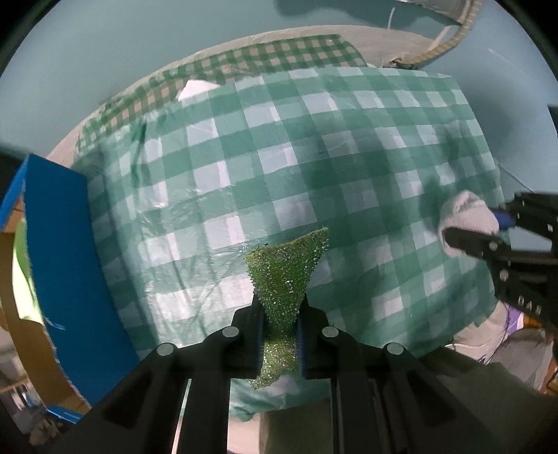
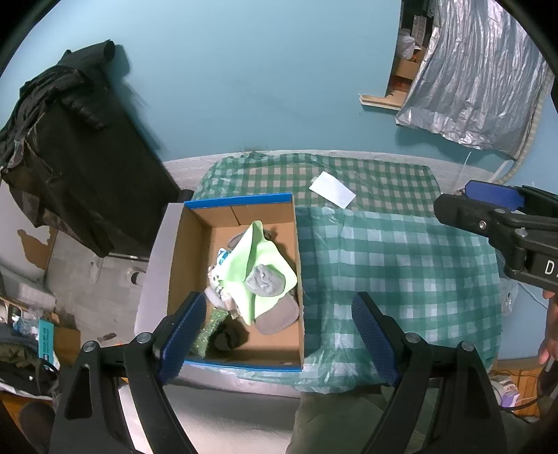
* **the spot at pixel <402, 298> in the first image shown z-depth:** 0.20 m
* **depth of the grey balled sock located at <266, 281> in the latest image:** 0.35 m
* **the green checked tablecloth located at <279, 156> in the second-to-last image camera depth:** 0.21 m
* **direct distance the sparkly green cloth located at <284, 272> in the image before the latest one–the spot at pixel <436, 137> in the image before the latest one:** 0.29 m
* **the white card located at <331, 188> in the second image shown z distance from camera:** 0.90 m
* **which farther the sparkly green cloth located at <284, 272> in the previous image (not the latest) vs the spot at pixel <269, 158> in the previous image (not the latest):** the spot at pixel <269, 158> in the previous image (not the latest)
